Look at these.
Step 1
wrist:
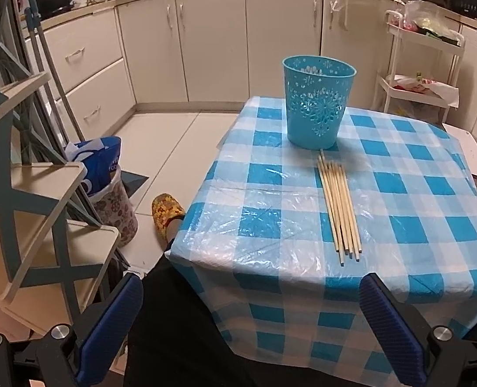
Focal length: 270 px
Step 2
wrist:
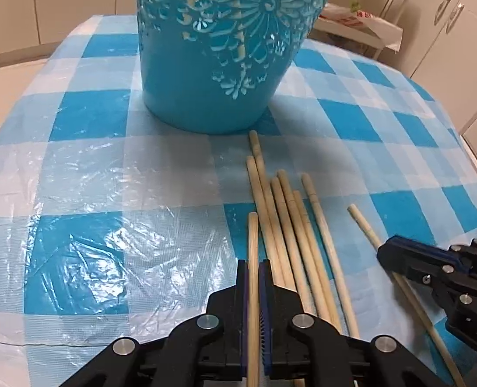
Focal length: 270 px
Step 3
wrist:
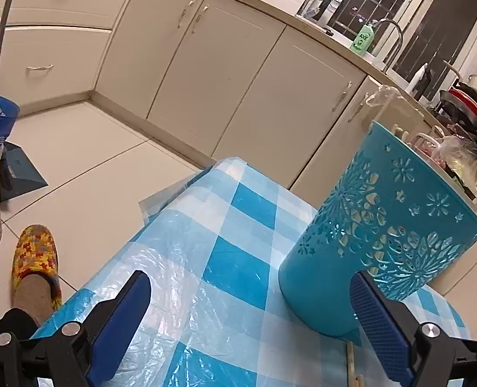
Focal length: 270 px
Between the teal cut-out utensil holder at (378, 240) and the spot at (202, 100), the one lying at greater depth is the spot at (202, 100).
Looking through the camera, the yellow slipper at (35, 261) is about 41.7 centimeters away.
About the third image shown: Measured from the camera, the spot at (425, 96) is 141.4 centimeters away.
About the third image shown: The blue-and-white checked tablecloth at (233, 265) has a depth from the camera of 22.8 centimeters.
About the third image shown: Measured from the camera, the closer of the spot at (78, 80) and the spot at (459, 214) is the spot at (459, 214).
